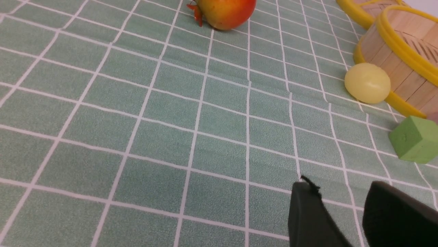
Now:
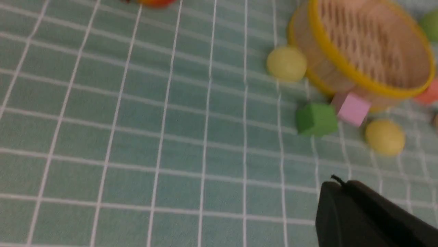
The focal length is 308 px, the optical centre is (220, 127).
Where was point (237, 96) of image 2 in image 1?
[322, 112]
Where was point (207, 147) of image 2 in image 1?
[301, 160]
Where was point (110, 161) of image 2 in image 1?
[195, 165]
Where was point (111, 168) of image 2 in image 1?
[197, 172]
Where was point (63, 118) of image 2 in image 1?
[143, 117]
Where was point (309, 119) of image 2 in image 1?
[411, 134]
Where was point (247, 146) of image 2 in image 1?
[346, 166]
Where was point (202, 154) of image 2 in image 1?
[296, 167]
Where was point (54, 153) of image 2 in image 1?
[134, 150]
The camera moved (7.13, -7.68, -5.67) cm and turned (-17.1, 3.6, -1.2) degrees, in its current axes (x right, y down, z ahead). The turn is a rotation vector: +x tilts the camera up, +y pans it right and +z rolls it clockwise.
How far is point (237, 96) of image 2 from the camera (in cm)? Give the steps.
Same point in image 1: (322, 112)
Lens distortion: small
With the camera's turn undone = (322, 112) rotated by (17.1, -3.6, 1.2) degrees = (308, 19)
Disparity in y = 19 − 96 = -77 px
Pixels from centre = 19 − 127 = -108 px
Depth = (focal length × move down − pixels from centre × move ahead) ÷ disparity = (308 × (-7.68) − (-108) × (-5.67)) ÷ (-77) = (-2365.44 − 612.36) ÷ (-77) = -2977.8 ÷ (-77) = 38.7 cm
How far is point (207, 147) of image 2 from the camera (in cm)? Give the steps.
Same point in image 1: (301, 160)
Lens distortion: small
With the camera's turn undone = (301, 160) rotated by (17.1, -3.6, 1.2) degrees = (282, 69)
Disparity in y = 69 − 147 = -78 px
Pixels from centre = 69 − 127 = -58 px
Depth = (focal length × move down − pixels from centre × move ahead) ÷ disparity = (308 × (-7.68) − (-58) × (-5.67)) ÷ (-78) = (-2365.44 − 328.86) ÷ (-78) = -2694.3 ÷ (-78) = 34.5 cm
